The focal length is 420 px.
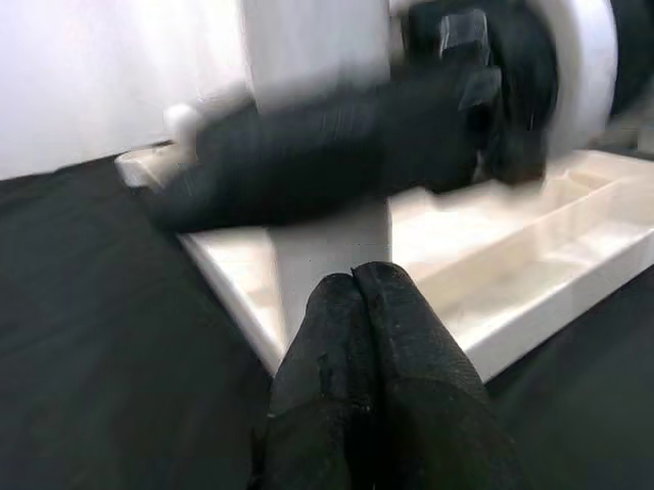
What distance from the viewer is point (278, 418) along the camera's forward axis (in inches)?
2.40

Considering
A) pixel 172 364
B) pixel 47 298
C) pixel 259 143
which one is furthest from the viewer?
pixel 47 298

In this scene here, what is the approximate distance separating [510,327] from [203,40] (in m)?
0.646

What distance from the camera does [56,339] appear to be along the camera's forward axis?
0.252 metres

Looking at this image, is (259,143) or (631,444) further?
(631,444)

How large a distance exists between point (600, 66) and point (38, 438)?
26.3cm

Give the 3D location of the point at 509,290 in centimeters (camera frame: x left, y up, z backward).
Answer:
(-10.7, -2.8, -24.7)

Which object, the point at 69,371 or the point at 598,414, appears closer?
the point at 598,414

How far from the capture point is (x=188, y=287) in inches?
11.33

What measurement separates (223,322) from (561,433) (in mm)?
188

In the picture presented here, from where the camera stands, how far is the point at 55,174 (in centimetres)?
48.5

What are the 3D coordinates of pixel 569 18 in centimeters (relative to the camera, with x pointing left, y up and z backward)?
(-5.5, 5.2, -9.4)

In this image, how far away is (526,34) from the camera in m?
0.096

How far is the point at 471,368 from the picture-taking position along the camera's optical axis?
63mm

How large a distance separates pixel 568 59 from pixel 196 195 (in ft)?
0.301

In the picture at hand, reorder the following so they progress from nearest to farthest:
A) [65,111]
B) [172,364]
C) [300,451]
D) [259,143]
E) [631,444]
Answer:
[300,451] → [259,143] → [631,444] → [172,364] → [65,111]

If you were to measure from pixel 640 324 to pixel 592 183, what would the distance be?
136mm

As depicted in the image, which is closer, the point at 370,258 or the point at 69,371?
the point at 370,258

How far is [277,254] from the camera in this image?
0.417 ft

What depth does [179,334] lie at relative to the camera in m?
0.249

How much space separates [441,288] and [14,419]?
0.762ft

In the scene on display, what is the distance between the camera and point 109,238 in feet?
1.165

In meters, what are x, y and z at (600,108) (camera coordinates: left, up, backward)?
(-0.066, 0.033, -0.101)
